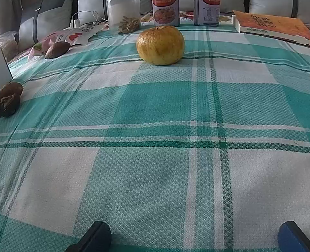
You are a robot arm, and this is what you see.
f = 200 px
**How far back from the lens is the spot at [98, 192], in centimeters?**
12.8 cm

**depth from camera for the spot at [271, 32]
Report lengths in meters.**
0.356 m

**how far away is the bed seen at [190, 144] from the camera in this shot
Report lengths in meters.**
0.147 m

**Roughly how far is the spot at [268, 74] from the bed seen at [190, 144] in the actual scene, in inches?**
6.4 in

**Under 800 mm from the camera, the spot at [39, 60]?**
yep

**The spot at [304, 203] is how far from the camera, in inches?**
3.7 in

